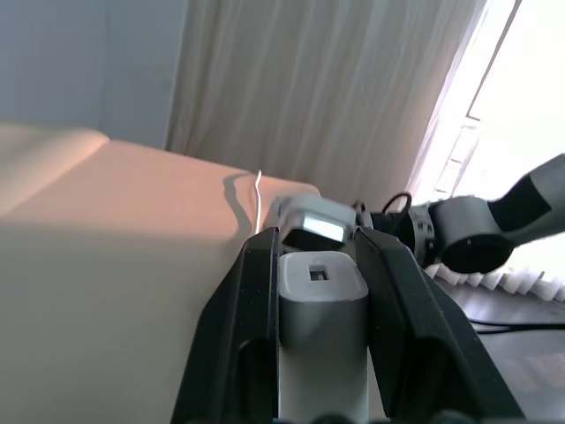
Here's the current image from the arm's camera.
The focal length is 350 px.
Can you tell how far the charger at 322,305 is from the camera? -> 8 centimetres
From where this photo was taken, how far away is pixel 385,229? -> 35 centimetres
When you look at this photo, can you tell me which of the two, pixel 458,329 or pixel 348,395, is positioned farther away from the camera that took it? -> Pixel 348,395
